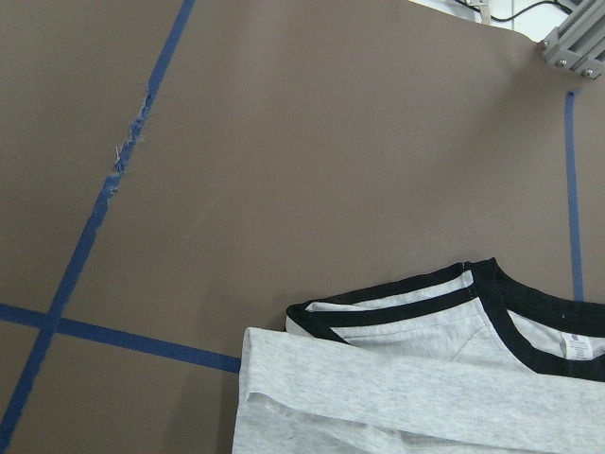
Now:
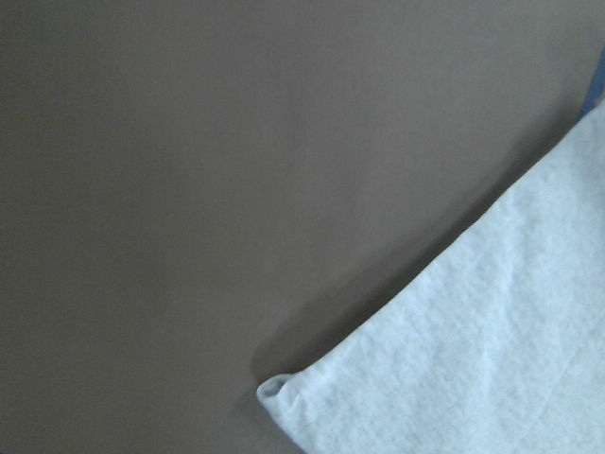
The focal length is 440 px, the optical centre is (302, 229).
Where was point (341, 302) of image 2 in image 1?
out of view
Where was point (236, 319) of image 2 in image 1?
out of view
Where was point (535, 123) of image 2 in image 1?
out of view
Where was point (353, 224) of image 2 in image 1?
out of view
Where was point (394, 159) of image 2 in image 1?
out of view
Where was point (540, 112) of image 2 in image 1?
out of view
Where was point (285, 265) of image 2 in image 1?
out of view
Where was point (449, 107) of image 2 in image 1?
out of view
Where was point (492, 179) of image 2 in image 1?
out of view
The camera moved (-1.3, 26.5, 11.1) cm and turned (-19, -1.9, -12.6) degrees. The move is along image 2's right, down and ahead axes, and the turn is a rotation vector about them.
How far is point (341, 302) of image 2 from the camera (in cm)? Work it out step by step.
Match in image 1: out of view, so can't triangulate
Depth: about 21.1 cm
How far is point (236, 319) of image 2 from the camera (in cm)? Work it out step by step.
Match in image 1: out of view, so can't triangulate
Depth: about 20.2 cm
